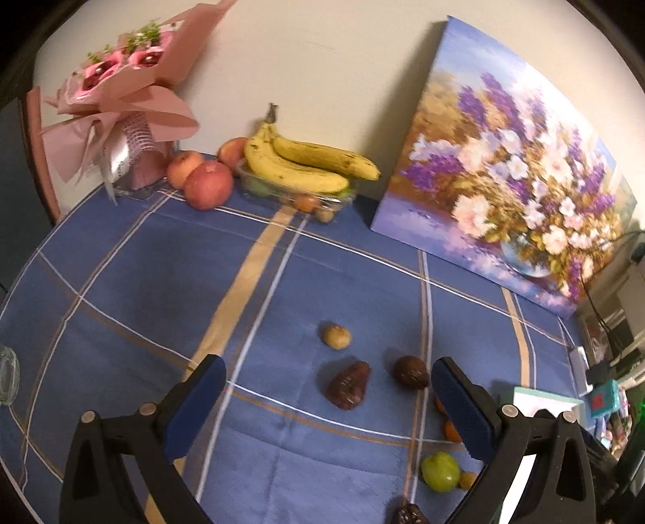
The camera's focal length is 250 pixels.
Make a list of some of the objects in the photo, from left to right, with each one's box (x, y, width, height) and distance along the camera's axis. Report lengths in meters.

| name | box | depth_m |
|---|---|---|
| red apple | [166, 151, 38, 38] | 0.305 |
| red apple | [183, 160, 50, 50] | 0.298 |
| red apple | [217, 137, 31, 36] | 0.339 |
| clear plastic fruit container | [236, 159, 121, 64] | 0.355 |
| yellow banana | [244, 122, 105, 71] | 0.316 |
| green round fruit | [244, 177, 28, 21] | 0.341 |
| yellow banana | [270, 124, 110, 57] | 0.327 |
| small orange fruit | [293, 194, 27, 19] | 0.357 |
| small tan round fruit | [314, 208, 21, 15] | 0.358 |
| small tan round fruit | [322, 324, 30, 26] | 0.239 |
| dark brown wrinkled fruit | [327, 361, 44, 49] | 0.201 |
| dark brown wrinkled fruit | [392, 356, 37, 33] | 0.226 |
| green round fruit | [421, 452, 39, 41] | 0.160 |
| small orange fruit | [444, 420, 18, 23] | 0.201 |

